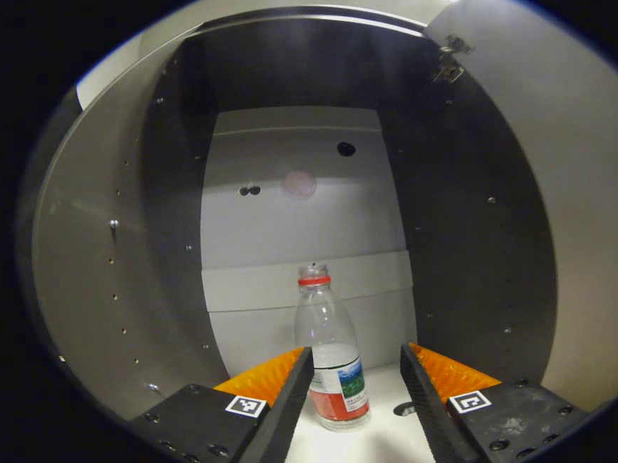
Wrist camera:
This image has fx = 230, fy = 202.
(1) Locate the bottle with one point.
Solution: column 333, row 361
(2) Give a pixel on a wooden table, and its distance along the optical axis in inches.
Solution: Can't see any wooden table
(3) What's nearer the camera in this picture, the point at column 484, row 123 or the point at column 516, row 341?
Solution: point at column 516, row 341
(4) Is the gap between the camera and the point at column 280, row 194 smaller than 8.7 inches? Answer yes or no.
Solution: No
